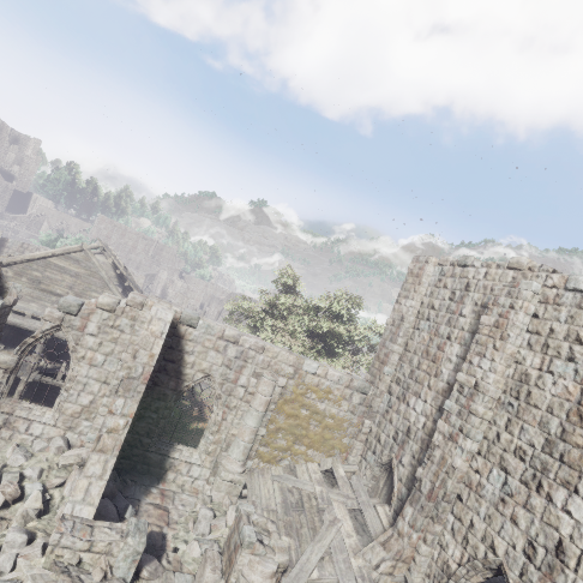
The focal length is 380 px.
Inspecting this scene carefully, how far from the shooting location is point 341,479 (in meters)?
15.2

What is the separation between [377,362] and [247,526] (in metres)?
8.98

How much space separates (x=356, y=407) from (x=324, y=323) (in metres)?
7.32

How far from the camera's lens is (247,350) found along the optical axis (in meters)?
14.6

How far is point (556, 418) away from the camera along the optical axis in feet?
32.9

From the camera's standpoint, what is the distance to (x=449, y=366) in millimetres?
13710

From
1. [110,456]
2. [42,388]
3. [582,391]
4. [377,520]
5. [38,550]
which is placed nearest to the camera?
[38,550]

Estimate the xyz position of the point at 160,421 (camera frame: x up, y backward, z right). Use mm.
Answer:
(-4747, -13915, -4815)

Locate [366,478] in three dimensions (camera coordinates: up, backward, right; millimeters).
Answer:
(-7326, -15438, 2903)

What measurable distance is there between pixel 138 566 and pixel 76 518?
1979 mm

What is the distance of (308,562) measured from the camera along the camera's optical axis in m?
11.5

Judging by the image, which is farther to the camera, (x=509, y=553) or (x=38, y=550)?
(x=509, y=553)

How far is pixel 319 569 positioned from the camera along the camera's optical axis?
11457 millimetres

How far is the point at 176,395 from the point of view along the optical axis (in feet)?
46.1

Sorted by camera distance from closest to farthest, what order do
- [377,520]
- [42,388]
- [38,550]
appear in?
[38,550]
[377,520]
[42,388]

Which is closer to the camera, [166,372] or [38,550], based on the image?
[38,550]

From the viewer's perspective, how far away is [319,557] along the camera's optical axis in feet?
38.3

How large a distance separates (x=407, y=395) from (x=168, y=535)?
948 cm

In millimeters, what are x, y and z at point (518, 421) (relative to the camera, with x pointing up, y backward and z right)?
(-3529, -10810, 6134)

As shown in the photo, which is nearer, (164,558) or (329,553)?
(164,558)

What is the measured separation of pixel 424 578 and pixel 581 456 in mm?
5811

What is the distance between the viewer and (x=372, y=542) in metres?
12.1

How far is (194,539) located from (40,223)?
81489 mm
